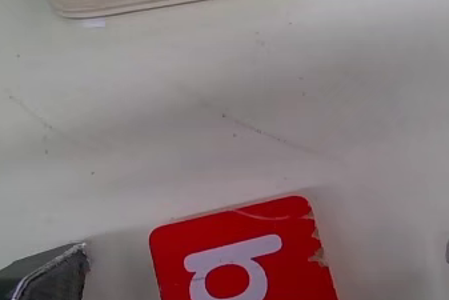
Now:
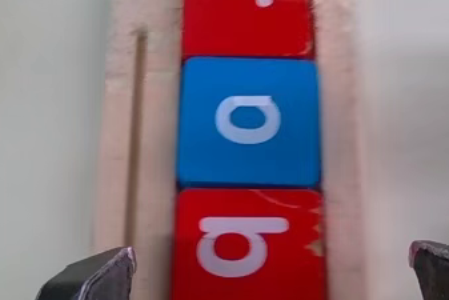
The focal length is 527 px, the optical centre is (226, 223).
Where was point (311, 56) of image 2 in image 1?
out of view
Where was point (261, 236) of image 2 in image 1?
moved
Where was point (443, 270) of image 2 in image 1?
on the gripper
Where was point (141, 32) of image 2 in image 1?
out of view
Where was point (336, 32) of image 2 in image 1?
out of view
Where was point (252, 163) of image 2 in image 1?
out of view
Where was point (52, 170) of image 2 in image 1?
out of view
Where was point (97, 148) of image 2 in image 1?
out of view
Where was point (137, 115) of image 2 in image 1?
out of view
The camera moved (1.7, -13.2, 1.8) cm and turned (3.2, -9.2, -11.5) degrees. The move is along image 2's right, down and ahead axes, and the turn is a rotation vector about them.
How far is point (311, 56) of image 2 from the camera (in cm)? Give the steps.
Same point in image 1: out of view, so can't triangulate
Depth ≈ 13.2 cm
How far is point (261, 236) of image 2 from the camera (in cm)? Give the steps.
Same point in image 1: it moved, so can't triangulate
Depth ≈ 11.8 cm
